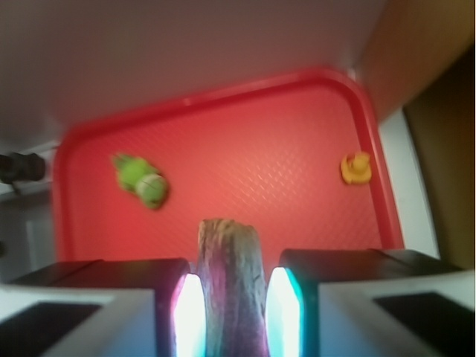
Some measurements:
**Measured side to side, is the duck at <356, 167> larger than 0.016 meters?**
yep

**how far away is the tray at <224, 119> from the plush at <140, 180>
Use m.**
about 0.117 meters

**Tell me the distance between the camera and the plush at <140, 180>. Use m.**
about 0.268 meters

